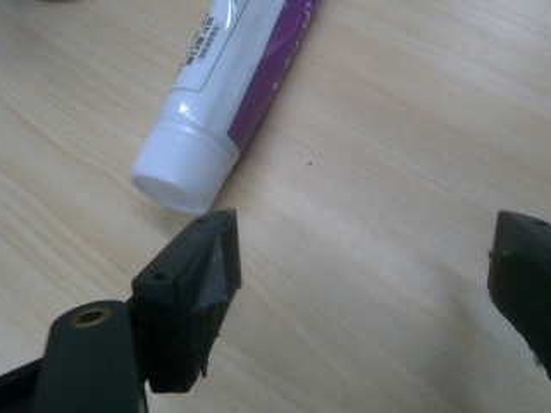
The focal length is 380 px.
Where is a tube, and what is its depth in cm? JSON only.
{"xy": [250, 33], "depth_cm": 13.8}
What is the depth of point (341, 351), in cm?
11.7
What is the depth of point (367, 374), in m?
0.114
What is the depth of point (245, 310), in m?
0.123
